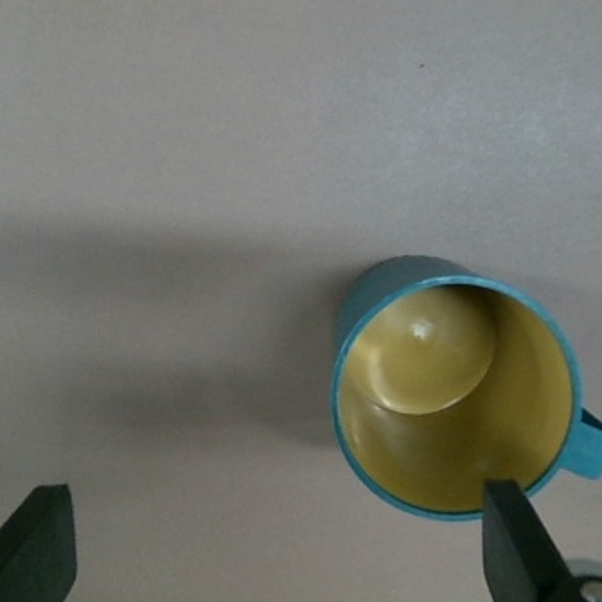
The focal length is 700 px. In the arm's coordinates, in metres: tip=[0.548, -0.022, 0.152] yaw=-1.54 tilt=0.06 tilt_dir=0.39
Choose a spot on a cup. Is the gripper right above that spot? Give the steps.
Cup: pixel (457, 389)
Spot straight below the gripper: (304, 354)
Error right in the picture ≈ 0.068 m
Error up in the picture ≈ -0.015 m
Picture right, in the arm's axes = (cos(yaw), sin(yaw)) = (cos(-1.54), sin(-1.54)) = (0.031, -1.000)
Picture up, in the arm's axes = (-sin(yaw), cos(yaw)) = (1.000, 0.031)
Move = error right × picture right + error up × picture up = 0.068 × (0.031, -1.000) + (-0.015) × (1.000, 0.031) = (-0.013, -0.068) m
New position = tip + move = (0.548, -0.022) + (-0.013, -0.068) = (0.535, -0.090) m
Distance to move = √((-0.013)² + (-0.068)²) = 0.069 m
Lined up (within 0.02 m)? 0.069 ≥ 0.02, so no
